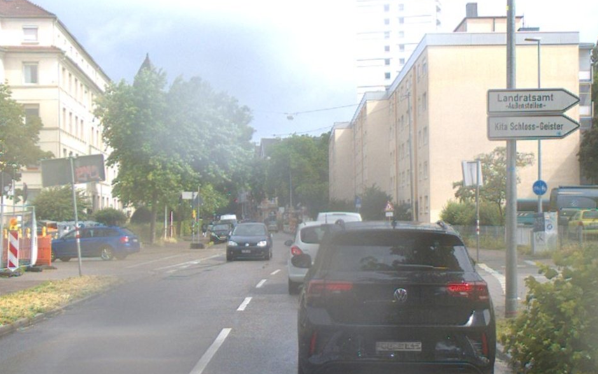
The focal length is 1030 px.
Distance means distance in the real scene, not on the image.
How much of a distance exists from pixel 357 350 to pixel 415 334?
0.50 m

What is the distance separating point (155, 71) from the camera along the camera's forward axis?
65352mm

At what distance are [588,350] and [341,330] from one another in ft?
7.58

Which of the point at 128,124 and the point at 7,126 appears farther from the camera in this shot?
the point at 128,124

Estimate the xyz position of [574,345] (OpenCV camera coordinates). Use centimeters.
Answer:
(253, 138, 933)

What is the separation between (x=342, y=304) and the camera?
8677mm

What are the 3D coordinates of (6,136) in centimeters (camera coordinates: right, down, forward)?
(-1395, -230, 4953)

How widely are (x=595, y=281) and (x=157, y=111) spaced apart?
184ft

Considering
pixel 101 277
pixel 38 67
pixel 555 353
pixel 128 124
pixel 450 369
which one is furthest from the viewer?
pixel 38 67

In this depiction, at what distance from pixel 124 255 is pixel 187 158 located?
64.4 ft

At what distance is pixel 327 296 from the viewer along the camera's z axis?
8.74 metres

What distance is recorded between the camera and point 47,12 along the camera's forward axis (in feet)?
257

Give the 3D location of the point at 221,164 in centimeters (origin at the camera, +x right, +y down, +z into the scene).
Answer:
(-504, -139, 6711)

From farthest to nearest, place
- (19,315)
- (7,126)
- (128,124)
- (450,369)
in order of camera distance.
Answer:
(128,124)
(7,126)
(19,315)
(450,369)

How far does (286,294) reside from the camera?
8.80m

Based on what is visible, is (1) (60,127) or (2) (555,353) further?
(1) (60,127)

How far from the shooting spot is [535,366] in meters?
9.85

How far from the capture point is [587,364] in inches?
367

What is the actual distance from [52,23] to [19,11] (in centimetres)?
275

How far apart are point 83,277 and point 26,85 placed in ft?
175

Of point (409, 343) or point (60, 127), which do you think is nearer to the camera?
point (409, 343)

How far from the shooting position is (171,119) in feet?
212

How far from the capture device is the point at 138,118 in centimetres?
6408
